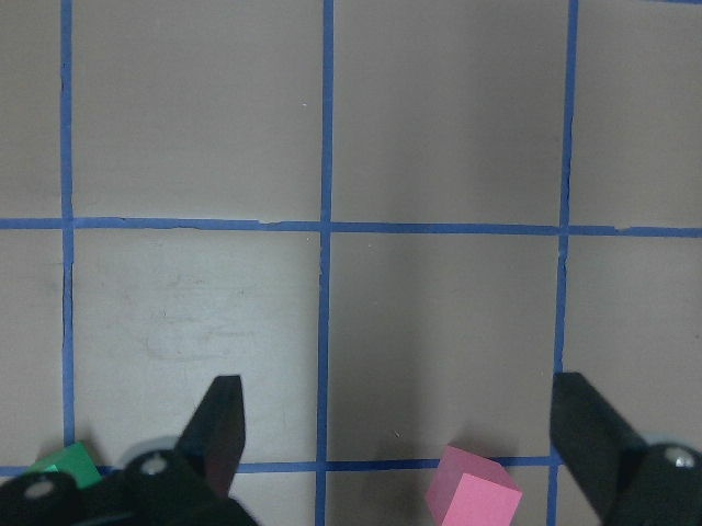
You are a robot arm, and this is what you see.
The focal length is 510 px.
[request] What is the distance between the camera and point x=233, y=60?
[reply] About 47.5 cm.
[request] How far away does point x=282, y=352 sit from the point where this was shot?
[reply] About 49.6 cm.
[request] How far do you reckon point x=89, y=61 is from point x=498, y=127?
[reply] About 38.6 cm.
[request] From this vantage point, how far off is point x=623, y=501?
[reply] About 8.3 cm.
[request] How far off is point x=431, y=506 from whoever took this picture?
[reply] About 49.5 cm.
[request] Point x=34, y=189 is how far from the camera?
[reply] About 46.7 cm.
[request] Find the distance between point x=498, y=127 and the camera.
[reply] About 50.1 cm.
